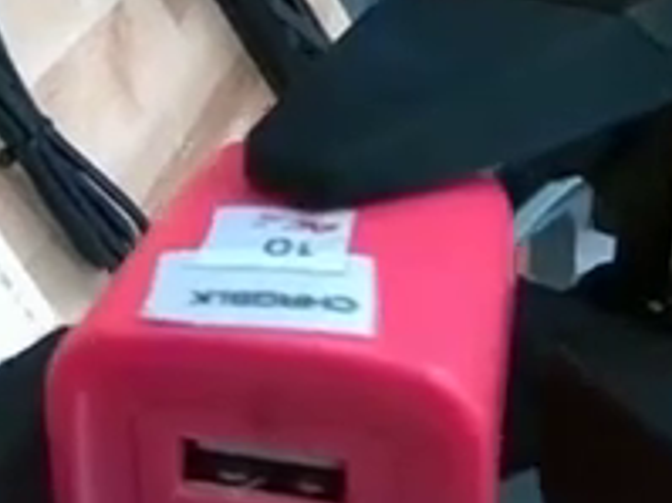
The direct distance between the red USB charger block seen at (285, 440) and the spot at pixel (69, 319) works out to 12.7 inches.
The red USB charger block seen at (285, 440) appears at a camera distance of 3.1 inches.
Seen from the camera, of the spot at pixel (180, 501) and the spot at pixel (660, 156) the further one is the spot at pixel (660, 156).
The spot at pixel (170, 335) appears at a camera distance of 3.0 inches.
